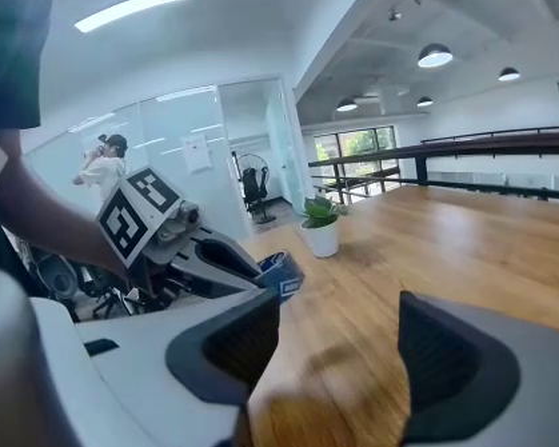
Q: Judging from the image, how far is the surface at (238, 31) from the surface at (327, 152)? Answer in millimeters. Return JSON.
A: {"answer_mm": 3875}
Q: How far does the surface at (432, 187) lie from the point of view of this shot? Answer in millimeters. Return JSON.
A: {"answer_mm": 841}
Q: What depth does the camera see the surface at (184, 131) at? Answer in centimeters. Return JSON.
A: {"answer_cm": 259.9}
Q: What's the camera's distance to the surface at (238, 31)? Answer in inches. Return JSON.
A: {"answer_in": 89.2}
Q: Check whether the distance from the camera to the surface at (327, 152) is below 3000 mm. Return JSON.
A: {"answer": false}
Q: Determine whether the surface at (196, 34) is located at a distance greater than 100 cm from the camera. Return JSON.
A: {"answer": true}
